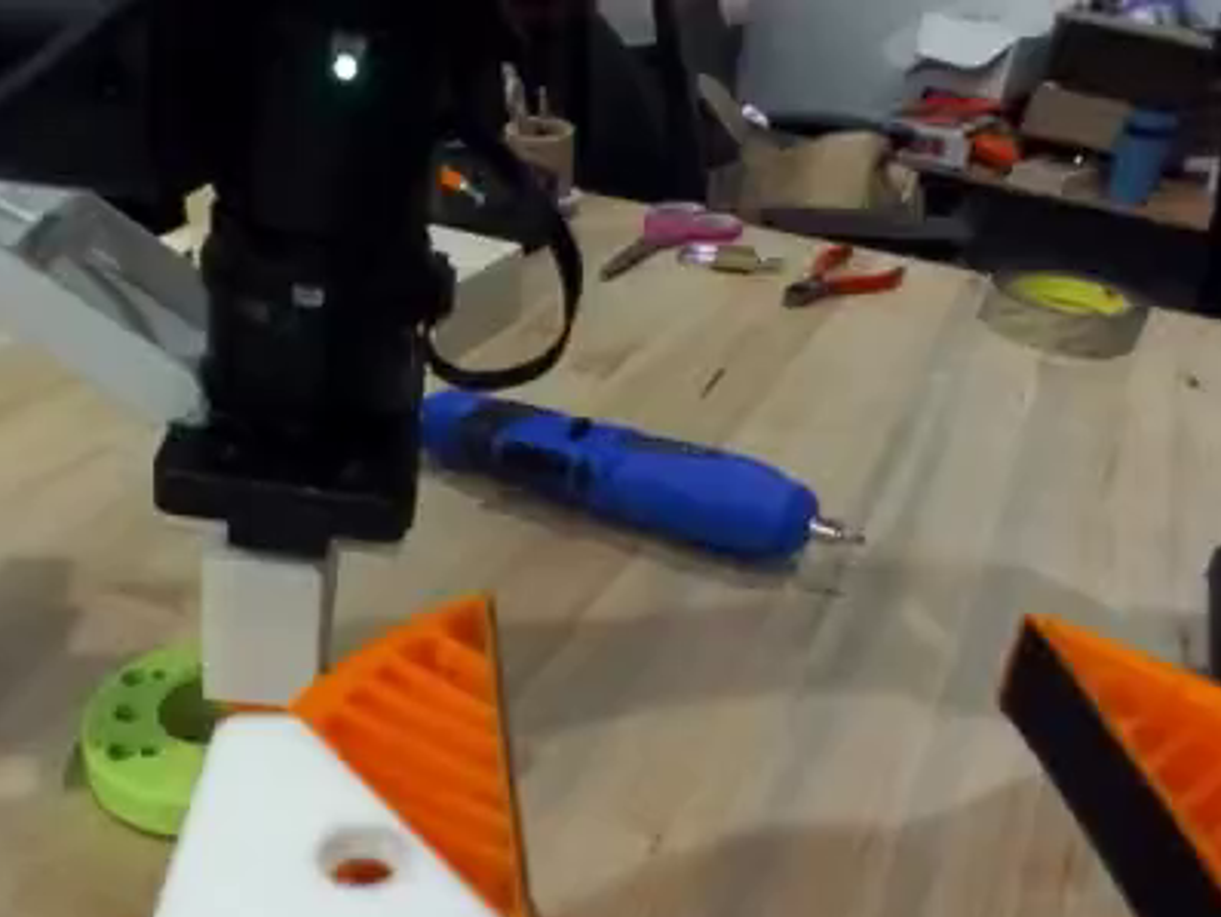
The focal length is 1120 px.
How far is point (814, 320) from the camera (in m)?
0.790
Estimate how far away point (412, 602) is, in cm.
47.8
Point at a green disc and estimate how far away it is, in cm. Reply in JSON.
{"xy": [151, 719], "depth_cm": 37.9}
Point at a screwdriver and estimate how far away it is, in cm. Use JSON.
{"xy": [704, 495], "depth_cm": 50.3}
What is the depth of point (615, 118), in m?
1.504
